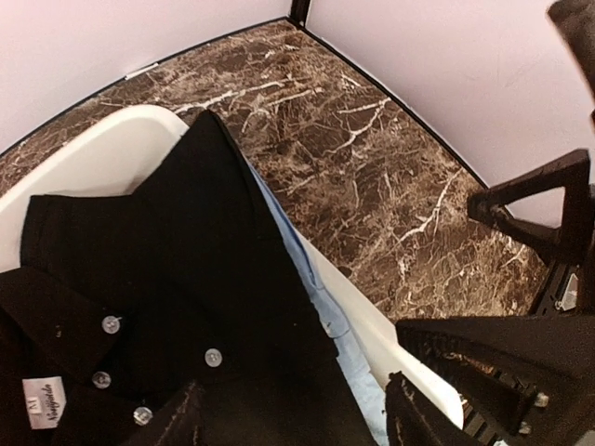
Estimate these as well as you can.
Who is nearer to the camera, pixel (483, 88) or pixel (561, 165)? Pixel (561, 165).
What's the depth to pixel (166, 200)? 19.8 cm.
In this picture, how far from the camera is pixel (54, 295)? 16.3 cm.
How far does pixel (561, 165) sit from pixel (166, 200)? 23.2 cm.
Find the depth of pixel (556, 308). 37.1 cm.
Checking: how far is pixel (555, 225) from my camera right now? 43.9 cm.
